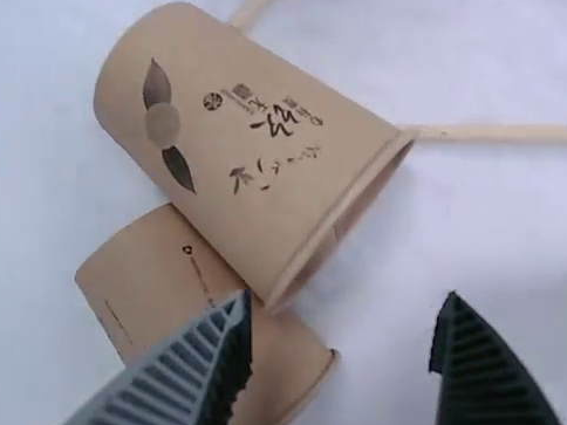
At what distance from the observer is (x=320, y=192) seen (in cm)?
12.9

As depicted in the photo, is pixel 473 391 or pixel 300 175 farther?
pixel 300 175

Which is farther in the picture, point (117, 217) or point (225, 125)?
point (117, 217)

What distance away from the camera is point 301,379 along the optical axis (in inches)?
6.85

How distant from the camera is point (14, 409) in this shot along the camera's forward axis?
288 millimetres

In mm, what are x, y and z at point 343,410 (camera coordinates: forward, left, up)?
(231, -26, -85)

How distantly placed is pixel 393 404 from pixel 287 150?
0.452 feet

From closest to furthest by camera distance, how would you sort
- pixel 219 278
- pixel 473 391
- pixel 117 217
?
pixel 473 391 → pixel 219 278 → pixel 117 217

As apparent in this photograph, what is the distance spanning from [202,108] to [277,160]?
26 millimetres

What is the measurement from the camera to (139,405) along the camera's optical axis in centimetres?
9.4

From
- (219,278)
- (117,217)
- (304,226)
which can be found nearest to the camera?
(304,226)

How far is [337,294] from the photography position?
0.697ft

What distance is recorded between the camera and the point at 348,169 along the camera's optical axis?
13.0 cm

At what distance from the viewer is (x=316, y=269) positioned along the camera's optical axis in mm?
199

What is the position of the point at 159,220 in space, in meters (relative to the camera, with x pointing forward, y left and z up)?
(0.177, 0.041, -0.003)

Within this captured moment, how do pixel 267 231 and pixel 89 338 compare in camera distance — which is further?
pixel 89 338

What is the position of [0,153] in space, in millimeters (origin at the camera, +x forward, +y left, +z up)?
(235, 126, 26)

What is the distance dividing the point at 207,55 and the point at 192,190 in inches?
1.49

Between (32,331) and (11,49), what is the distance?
135mm

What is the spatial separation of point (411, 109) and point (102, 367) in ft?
0.61

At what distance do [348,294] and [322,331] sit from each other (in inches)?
0.83

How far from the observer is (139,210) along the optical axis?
223 millimetres

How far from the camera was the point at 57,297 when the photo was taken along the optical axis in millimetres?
252
